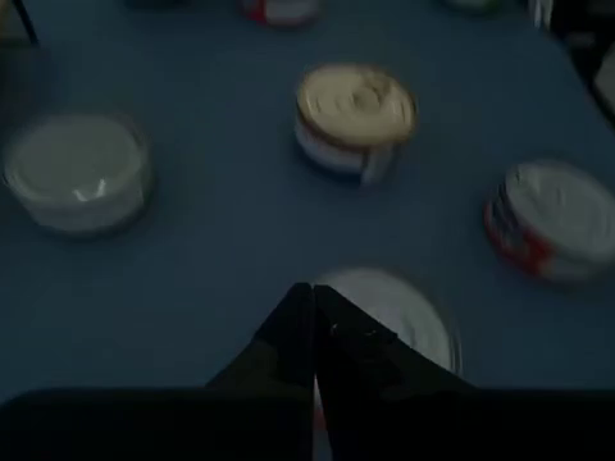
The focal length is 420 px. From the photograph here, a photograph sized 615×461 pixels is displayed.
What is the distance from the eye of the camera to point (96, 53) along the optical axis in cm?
35.0

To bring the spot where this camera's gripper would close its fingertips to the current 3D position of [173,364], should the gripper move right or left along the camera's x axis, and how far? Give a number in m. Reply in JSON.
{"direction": "left", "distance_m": 0.073}

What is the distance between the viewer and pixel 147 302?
0.752ft

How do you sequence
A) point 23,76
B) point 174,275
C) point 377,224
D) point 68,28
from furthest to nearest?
point 68,28
point 23,76
point 377,224
point 174,275

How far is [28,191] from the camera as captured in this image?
22.4 centimetres

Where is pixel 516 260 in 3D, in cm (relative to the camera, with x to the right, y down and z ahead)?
(13.6, 2.0, 27.9)

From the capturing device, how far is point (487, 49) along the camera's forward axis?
0.45 metres

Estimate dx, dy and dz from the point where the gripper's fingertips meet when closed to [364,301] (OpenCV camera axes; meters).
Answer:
(0.027, 0.017, 0.109)

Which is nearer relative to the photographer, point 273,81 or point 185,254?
point 185,254

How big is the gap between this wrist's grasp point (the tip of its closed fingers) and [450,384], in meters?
0.05

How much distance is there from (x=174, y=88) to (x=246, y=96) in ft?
0.20

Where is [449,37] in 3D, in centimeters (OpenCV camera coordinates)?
(14.8, -20.3, 44.8)

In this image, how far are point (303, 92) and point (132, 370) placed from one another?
20.8cm

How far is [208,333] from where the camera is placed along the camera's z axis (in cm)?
22.5

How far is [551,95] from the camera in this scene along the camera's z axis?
413mm

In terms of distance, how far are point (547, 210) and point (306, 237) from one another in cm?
15.5

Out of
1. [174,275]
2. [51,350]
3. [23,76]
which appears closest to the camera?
[51,350]

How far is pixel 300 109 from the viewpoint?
11.12 inches

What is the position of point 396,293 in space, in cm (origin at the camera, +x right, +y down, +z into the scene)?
(4.7, 3.4, 22.3)

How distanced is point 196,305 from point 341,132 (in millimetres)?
142

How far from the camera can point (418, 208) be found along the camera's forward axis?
30.3 cm

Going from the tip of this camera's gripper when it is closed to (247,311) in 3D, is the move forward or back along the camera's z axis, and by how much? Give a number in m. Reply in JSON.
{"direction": "forward", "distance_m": 0.126}

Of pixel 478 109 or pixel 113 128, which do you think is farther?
pixel 478 109

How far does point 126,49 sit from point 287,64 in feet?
0.47

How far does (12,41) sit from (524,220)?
0.43 meters

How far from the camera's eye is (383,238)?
0.28m
